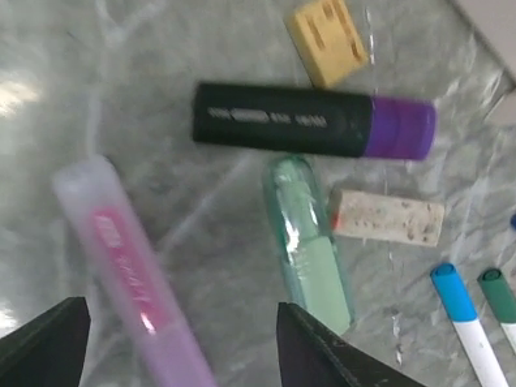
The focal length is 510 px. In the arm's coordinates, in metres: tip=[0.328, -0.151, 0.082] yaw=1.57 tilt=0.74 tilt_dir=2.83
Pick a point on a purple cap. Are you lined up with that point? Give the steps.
Purple cap: at (401, 128)
Spot straight below the gripper: (149, 269)
Offset right in the image ~ 0.107 m
Offset up in the image ~ 0.057 m
Image right, in the arm's axes = (cos(yaw), sin(yaw)) = (cos(1.57), sin(1.57)) = (0.001, 1.000)
Image up, in the arm's axes = (-sin(yaw), cos(yaw)) = (-1.000, 0.001)
Move = offset right * image right + offset up * image up = 0.107 * (0.001, 1.000) + 0.057 * (-1.000, 0.001) = (-0.057, 0.107) m
New position = tip + move = (0.328, -0.151) + (-0.057, 0.107) = (0.271, -0.044) m
Length of the move = sqrt((-0.057)**2 + 0.107**2) = 0.121 m
Lined up (within 0.02 m)? 0.121 >= 0.02, so no
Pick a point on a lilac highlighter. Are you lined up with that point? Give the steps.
Lilac highlighter: at (106, 228)
Spot straight below the gripper: (149, 269)
Offset right in the image ~ -0.017 m
Offset up in the image ~ 0.016 m
Image right, in the arm's axes = (cos(yaw), sin(yaw)) = (cos(1.57), sin(1.57)) = (0.001, 1.000)
Image up, in the arm's axes = (-sin(yaw), cos(yaw)) = (-1.000, 0.001)
Move = offset right * image right + offset up * image up = -0.017 * (0.001, 1.000) + 0.016 * (-1.000, 0.001) = (-0.016, -0.017) m
New position = tip + move = (0.328, -0.151) + (-0.016, -0.017) = (0.312, -0.168) m
Length of the move = sqrt((-0.016)**2 + (-0.017)**2) = 0.023 m
Lined up (within 0.02 m)? 0.023 >= 0.02, so no
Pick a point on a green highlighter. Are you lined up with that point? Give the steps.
Green highlighter: at (310, 248)
Spot straight below the gripper: (149, 269)
Offset right in the image ~ 0.071 m
Offset up in the image ~ 0.005 m
Image right, in the arm's axes = (cos(yaw), sin(yaw)) = (cos(1.57), sin(1.57)) = (0.001, 1.000)
Image up, in the arm's axes = (-sin(yaw), cos(yaw)) = (-1.000, 0.001)
Move = offset right * image right + offset up * image up = 0.071 * (0.001, 1.000) + 0.005 * (-1.000, 0.001) = (-0.005, 0.071) m
New position = tip + move = (0.328, -0.151) + (-0.005, 0.071) = (0.323, -0.080) m
Length of the move = sqrt((-0.005)**2 + 0.071**2) = 0.071 m
Lined up (within 0.02 m)? 0.071 >= 0.02, so no
